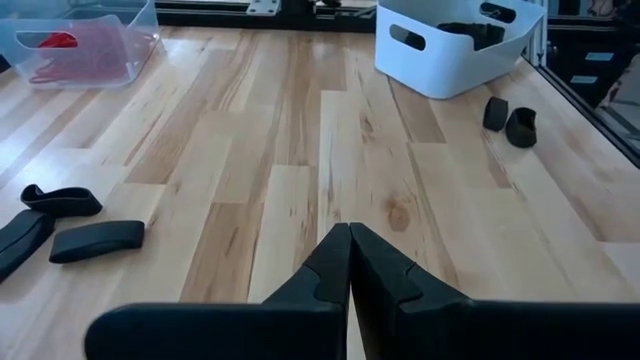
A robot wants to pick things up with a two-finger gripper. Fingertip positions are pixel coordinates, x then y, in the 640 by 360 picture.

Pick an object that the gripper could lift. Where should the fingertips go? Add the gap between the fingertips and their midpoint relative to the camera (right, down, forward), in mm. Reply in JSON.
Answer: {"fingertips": [[469, 111], [549, 138]], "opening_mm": 86, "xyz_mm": [205, -65, 356]}

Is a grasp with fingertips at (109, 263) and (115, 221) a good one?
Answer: Yes

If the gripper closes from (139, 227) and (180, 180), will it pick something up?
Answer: No

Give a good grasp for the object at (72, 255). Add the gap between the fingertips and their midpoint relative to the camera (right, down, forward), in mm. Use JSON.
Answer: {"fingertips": [[38, 266], [157, 225]], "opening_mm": 76, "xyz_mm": [-157, 44, 230]}

